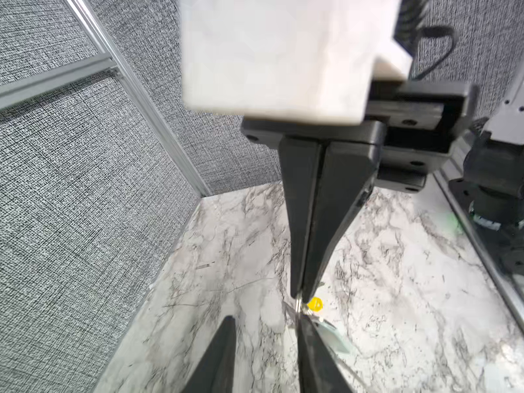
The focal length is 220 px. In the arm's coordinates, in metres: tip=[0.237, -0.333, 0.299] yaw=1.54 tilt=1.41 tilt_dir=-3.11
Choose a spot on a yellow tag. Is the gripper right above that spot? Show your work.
Yellow tag: pixel (317, 306)
Going straight down, the gripper lands: below the image
Gap right in the image ≈ -0.013 m
Gap up in the image ≈ 0.164 m
Image right, in the arm's axes = (cos(yaw), sin(yaw)) = (cos(1.54), sin(1.54)) = (0.031, 1.000)
Image up, in the arm's axes = (-sin(yaw), cos(yaw)) = (-1.000, 0.031)
Move = gap right × image right + gap up × image up = -0.013 × (0.031, 1.000) + 0.164 × (-1.000, 0.031) = (-0.164, -0.008) m
Target = tip + move = (0.237, -0.333) + (-0.164, -0.008) = (0.073, -0.341) m
Distance to move = √((-0.164)² + (-0.008)²) = 0.164 m
Lined up (within 0.02 m)? 0.164 ≥ 0.02, so no
